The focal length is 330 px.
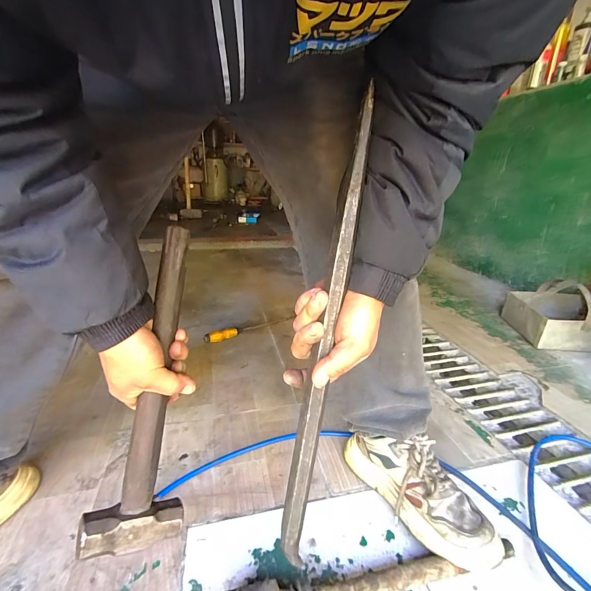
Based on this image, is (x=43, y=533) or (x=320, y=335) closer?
(x=320, y=335)

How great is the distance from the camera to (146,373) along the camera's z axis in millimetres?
357

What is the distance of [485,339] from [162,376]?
4.166 ft

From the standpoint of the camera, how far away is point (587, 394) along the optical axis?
0.945 metres

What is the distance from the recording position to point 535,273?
1628 millimetres

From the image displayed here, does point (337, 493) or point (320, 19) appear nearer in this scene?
point (320, 19)

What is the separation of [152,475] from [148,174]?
387mm

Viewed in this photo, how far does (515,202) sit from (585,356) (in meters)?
0.973

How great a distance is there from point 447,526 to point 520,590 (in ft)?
0.434

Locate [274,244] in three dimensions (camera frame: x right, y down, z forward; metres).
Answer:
(-0.161, -0.399, 2.589)

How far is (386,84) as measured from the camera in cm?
32.2

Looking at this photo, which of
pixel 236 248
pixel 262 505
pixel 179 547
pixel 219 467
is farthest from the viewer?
pixel 236 248

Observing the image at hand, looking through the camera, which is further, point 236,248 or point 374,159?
point 236,248

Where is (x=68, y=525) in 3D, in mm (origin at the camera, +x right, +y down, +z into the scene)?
(-377, 381, 551)

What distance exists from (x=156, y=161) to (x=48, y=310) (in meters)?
0.259

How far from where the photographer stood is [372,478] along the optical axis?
615mm

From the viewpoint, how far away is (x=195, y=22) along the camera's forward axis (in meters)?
0.190

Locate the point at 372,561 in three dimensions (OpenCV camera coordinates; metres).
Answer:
(0.115, 0.400, 0.499)

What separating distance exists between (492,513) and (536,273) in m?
1.419

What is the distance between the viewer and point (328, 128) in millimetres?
413

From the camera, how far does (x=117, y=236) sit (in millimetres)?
327

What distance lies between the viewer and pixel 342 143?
400 millimetres

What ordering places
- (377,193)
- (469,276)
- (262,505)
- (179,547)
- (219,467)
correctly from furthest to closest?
(469,276) → (219,467) → (262,505) → (179,547) → (377,193)
